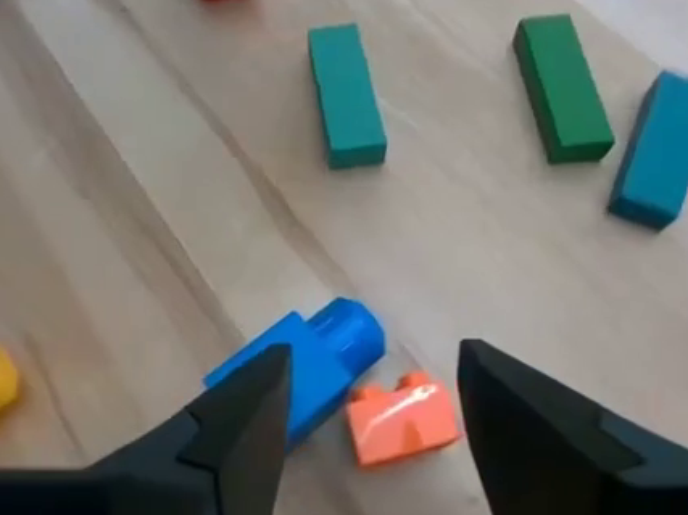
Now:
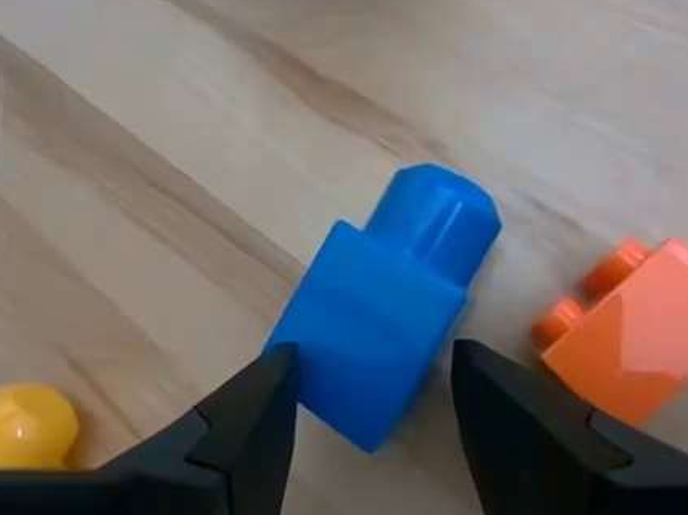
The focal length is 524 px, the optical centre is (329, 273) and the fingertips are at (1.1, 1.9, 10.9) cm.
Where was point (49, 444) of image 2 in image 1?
out of view
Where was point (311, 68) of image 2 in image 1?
[292, 211]
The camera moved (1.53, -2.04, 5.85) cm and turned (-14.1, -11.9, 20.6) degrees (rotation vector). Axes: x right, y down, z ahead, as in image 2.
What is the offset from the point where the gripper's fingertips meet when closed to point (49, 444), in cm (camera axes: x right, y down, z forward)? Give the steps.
Same point in image 1: out of view, so can't triangulate
Depth by eye ≈ 14.5 cm
Right of the camera = (x − centre x) × depth ÷ focal length = (49 − 329) × 14.5 ÷ 524 = -7.7 cm
Down from the camera = (y − centre y) × depth ÷ focal length = (444 − 273) × 14.5 ÷ 524 = 4.7 cm
Offset = (right, down, depth) − fingertips = (-7.7, 4.7, 14.5) − (1.1, 1.9, 10.9) = (-8.8, 2.8, 3.6) cm
Is that point where the fingertips would close? no
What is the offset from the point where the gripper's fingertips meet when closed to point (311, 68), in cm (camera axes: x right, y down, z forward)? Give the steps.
Same point in image 1: (292, 211)
Lens distortion: small
With the camera's turn undone = (292, 211) rotated by (14.1, 11.9, -20.6) degrees = (356, 74)
Disparity in x = 356 − 311 = 45 px
Pixels from centre = 356 − 329 = 27 px
Depth = (focal length × move right − pixels from centre × move ahead) ÷ disparity = (524 × 1.53 − 27 × 5.85) ÷ 45 = (801.72 − 157.95) ÷ 45 = 643.77 ÷ 45 = 14.3 cm
Right of the camera = (x − centre x) × depth ÷ focal length = (311 − 329) × 14.3 ÷ 524 = -0.5 cm
Down from the camera = (y − centre y) × depth ÷ focal length = (68 − 273) × 14.3 ÷ 524 = -5.6 cm
Offset = (right, down, depth) − fingertips = (-0.5, -5.6, 14.3) − (1.1, 1.9, 10.9) = (-1.6, -7.5, 3.4) cm
Is that point where the fingertips would close? no
